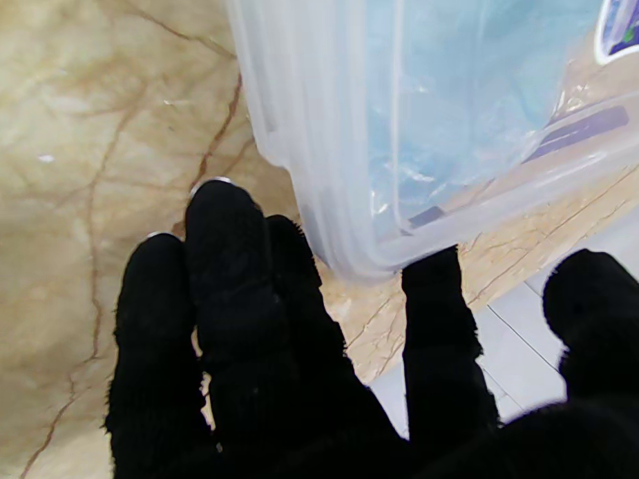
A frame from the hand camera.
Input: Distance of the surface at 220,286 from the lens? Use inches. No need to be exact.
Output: ~3 in
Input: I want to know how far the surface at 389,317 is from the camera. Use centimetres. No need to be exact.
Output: ~28 cm
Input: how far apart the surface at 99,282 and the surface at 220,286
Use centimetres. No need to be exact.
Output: ~9 cm
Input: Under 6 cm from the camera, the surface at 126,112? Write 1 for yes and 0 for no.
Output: 0
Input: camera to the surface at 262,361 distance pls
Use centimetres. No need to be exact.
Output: ~8 cm
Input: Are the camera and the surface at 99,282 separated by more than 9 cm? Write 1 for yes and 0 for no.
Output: 1
